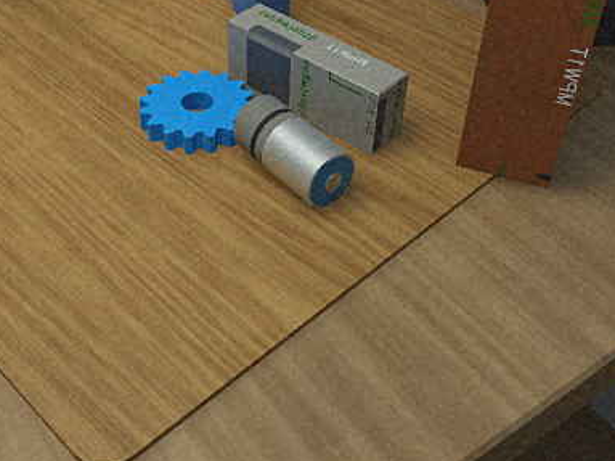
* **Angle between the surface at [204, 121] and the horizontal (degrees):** 0 degrees
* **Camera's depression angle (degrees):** 45 degrees
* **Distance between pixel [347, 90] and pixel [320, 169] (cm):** 4.7 centimeters
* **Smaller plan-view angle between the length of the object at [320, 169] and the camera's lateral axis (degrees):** 50 degrees
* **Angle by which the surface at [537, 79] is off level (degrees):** 90 degrees
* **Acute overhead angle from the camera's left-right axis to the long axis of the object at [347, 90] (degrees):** 40 degrees
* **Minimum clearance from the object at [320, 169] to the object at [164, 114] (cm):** 0.5 centimeters
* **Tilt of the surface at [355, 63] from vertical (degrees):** 90 degrees
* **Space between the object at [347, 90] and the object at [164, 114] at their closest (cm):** 0.5 centimeters
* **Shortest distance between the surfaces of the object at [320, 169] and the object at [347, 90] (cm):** 1.4 centimeters
